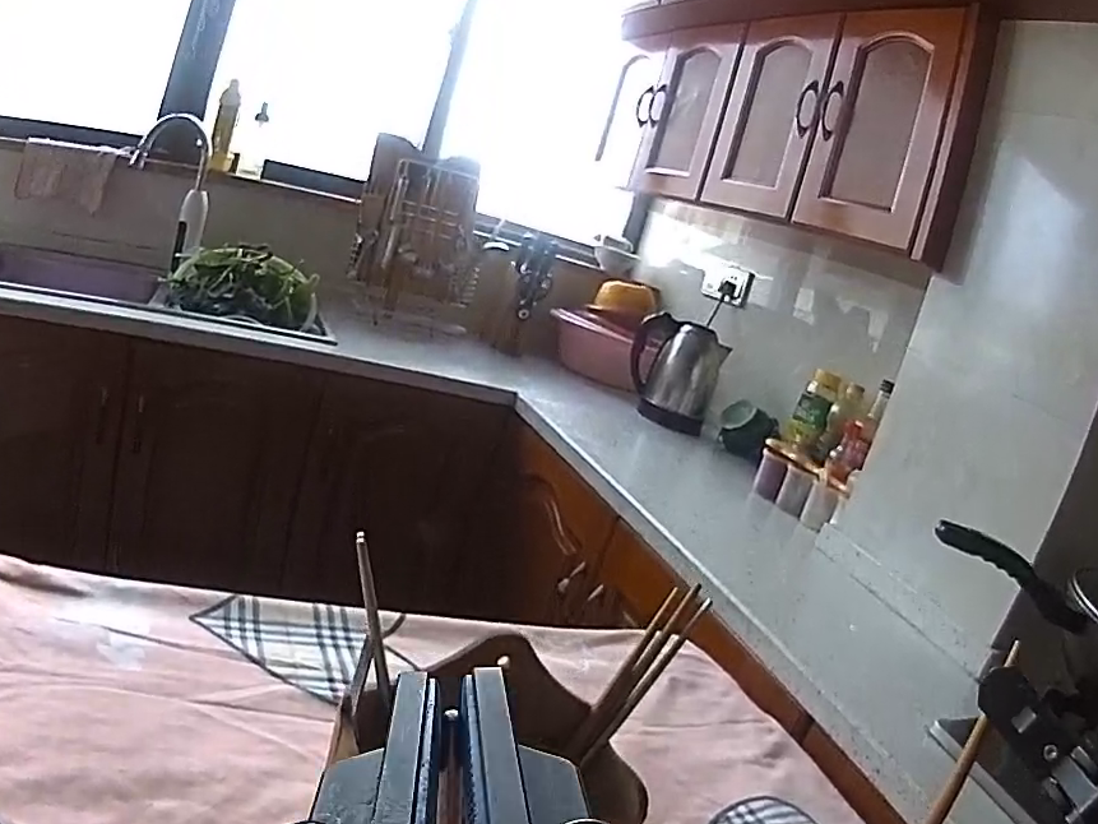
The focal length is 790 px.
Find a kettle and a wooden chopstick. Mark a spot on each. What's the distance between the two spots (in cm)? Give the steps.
Kettle: pixel (680, 383), depth ≈ 157.1 cm
Wooden chopstick: pixel (957, 779), depth ≈ 19.1 cm
Difference in the image plane ≈ 46.1 cm
Depth difference = 157.1 - 19.1 = 138.0 cm
Straight-line distance = √(difference in the image plane² + depth difference²) = √(46.1² + 138.0²) = 145.5 cm
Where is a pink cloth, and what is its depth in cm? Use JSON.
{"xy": [78, 704], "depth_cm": 47.4}
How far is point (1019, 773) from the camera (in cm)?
57.7
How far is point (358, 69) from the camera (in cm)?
183.3
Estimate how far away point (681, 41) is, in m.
1.520
